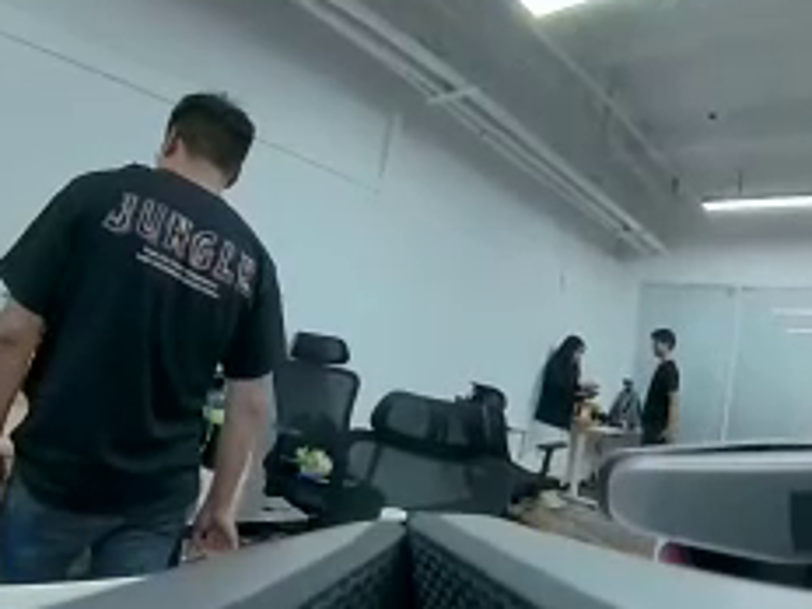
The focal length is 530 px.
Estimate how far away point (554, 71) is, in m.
4.163
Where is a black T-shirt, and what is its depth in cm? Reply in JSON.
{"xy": [127, 355], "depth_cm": 86.8}
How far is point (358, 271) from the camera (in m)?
3.268
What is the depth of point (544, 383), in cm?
471.4
